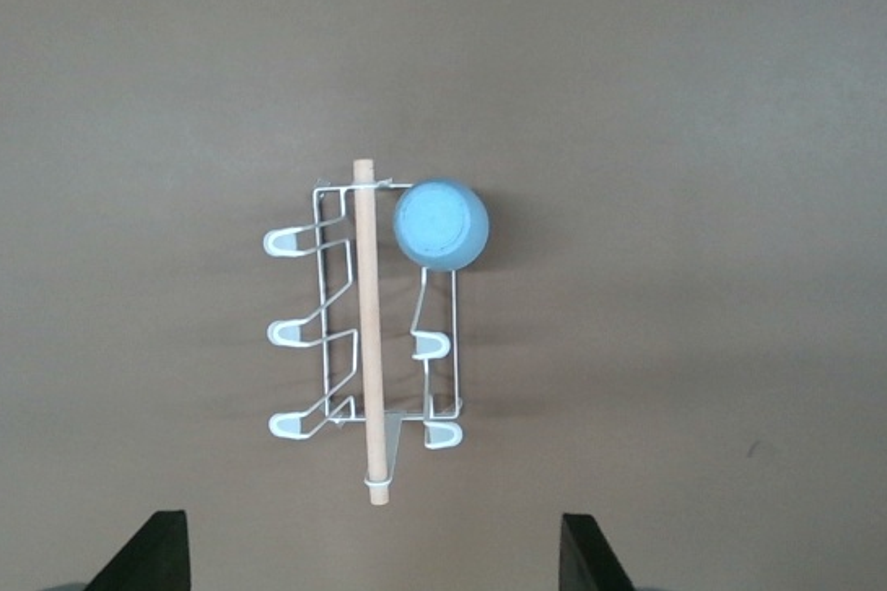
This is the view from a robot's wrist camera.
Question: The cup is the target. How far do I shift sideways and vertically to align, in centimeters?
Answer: right: 2.9, up: 10.0

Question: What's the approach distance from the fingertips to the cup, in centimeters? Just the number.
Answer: 29.1

